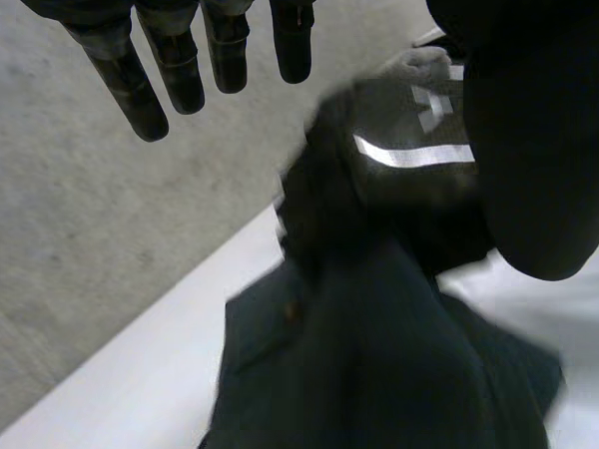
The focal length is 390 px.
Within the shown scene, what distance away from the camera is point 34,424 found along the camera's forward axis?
484 millimetres

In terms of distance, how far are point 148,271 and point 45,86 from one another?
12.69 inches

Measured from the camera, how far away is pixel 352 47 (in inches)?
49.06

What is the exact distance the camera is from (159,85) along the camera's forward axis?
71.5cm

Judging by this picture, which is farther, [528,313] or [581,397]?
[528,313]

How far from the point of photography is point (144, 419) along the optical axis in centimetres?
39.1

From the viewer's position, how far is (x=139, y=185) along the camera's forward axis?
2.213 ft

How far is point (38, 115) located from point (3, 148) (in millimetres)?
69

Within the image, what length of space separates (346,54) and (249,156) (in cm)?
57.0

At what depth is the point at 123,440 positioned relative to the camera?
37.6cm

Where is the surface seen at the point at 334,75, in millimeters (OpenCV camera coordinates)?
(105, -441, 1155)

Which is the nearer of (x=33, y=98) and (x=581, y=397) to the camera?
(x=581, y=397)

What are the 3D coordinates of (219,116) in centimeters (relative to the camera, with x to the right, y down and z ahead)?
(-16.7, -22.5, 81.7)

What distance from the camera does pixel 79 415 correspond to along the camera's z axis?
1.490 feet

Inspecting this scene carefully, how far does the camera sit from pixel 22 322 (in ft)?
1.746

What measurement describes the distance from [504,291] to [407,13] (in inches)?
62.47

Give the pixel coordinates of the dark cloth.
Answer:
(383, 363)

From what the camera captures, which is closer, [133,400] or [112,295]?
[133,400]
